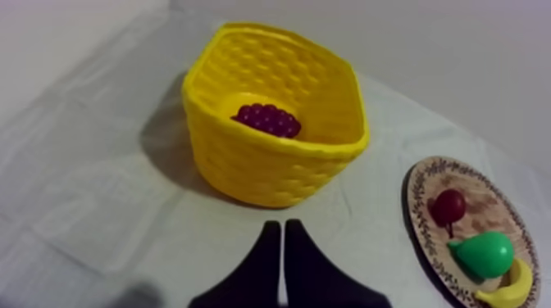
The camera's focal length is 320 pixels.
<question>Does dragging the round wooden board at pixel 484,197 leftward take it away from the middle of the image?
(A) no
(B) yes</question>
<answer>A</answer>
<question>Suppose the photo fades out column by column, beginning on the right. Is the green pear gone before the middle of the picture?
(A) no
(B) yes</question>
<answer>B</answer>
